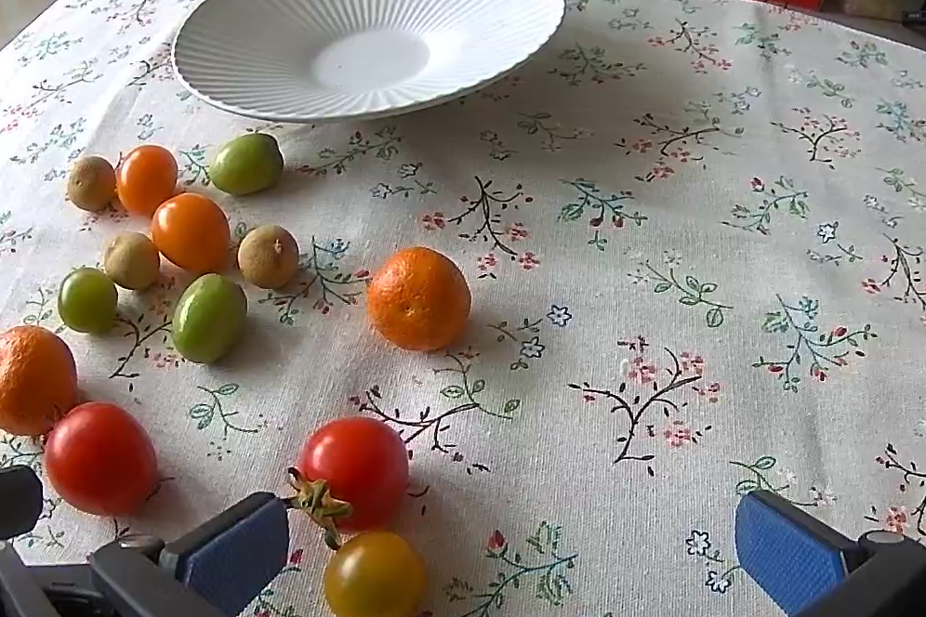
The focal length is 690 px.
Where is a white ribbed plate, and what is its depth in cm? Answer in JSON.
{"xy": [395, 21], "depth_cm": 37.2}
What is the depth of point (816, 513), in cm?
21.7
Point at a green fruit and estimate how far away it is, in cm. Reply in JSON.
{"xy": [209, 320], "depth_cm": 23.4}
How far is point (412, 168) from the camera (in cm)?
30.5
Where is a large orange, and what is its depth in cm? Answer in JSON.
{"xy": [416, 295], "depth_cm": 23.6}
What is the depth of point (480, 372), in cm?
25.1
